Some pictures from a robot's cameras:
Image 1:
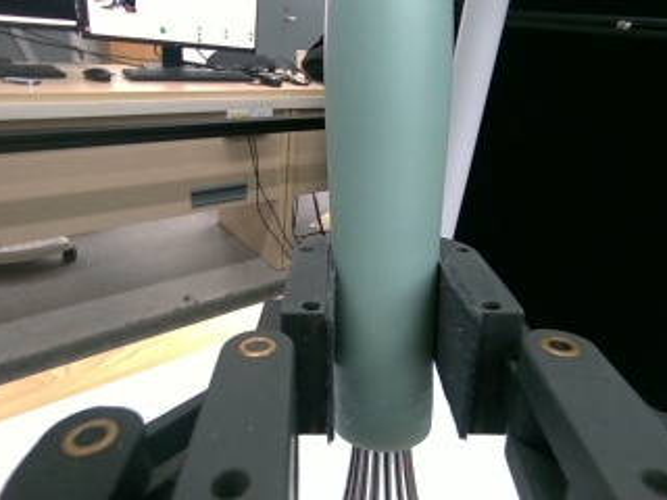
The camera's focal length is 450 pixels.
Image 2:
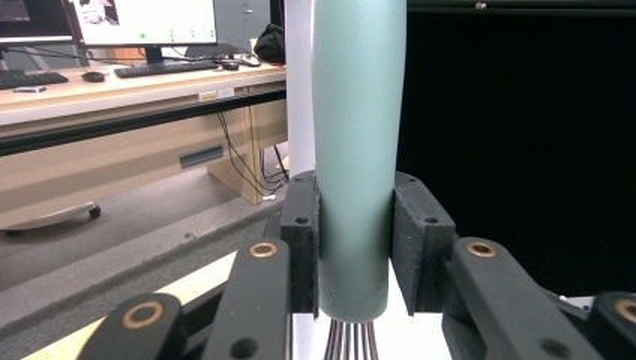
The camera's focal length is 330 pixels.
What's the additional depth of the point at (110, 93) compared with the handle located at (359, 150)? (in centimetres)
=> Close to 107 cm.
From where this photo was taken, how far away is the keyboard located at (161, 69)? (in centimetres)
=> Somewhere near 145 cm.
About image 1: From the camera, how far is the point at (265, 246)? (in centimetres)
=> It's about 193 cm away.
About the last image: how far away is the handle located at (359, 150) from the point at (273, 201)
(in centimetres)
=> Straight line: 182 cm.
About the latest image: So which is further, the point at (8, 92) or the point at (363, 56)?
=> It would be the point at (8, 92).
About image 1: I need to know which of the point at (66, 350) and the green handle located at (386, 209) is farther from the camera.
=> The point at (66, 350) is farther.
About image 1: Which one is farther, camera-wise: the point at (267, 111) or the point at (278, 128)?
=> Probably the point at (267, 111).
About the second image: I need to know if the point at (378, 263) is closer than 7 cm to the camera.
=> No.
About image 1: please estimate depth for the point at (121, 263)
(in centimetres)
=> Approximately 185 cm.
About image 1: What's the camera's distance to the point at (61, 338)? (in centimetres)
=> Close to 143 cm.
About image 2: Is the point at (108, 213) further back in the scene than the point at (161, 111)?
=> Yes.
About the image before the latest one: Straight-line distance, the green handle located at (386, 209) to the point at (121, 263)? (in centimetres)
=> Roughly 197 cm.
